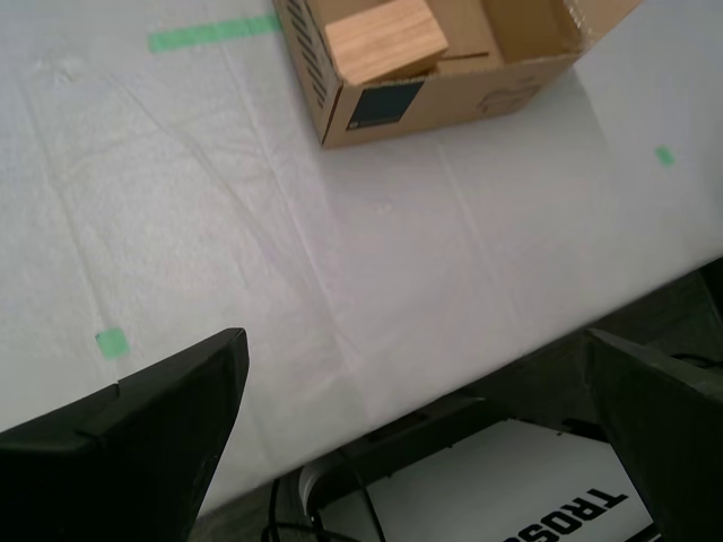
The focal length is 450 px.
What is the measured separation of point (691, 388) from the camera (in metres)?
0.07

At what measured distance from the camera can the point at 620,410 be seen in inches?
3.54

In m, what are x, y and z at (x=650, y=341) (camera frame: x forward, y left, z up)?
(1.287, -0.814, -0.193)

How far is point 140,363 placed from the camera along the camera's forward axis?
0.30 metres

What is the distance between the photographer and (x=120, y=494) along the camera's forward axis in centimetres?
6.1

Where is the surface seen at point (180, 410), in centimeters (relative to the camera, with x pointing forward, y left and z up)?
(7.5, 3.3, -2.3)

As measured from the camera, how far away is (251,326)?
12.57 inches

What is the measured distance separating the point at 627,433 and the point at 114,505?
0.298 ft

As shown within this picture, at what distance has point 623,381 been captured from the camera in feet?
0.29

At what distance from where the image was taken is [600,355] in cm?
9.6

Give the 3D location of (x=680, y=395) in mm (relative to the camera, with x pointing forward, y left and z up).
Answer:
(75, -52, -20)

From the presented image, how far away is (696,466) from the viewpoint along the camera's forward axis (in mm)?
72

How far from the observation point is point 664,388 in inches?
3.07
